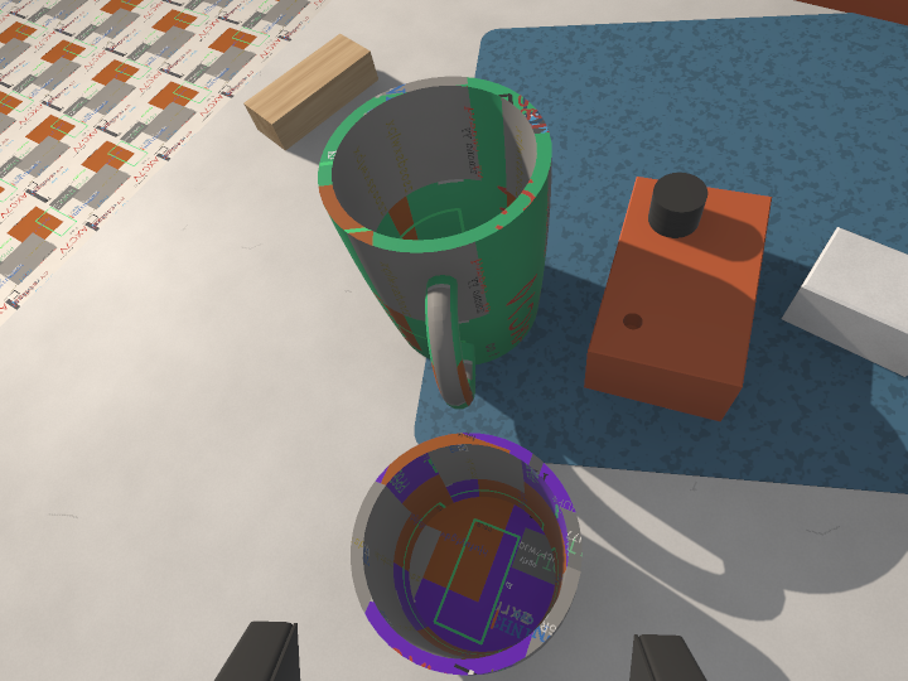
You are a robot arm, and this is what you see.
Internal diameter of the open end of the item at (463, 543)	59 mm
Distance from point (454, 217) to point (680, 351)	113 mm
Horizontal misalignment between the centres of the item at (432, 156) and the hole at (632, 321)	73 mm
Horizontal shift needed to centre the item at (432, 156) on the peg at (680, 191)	87 mm
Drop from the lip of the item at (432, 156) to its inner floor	85 mm
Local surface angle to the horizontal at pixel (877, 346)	90°
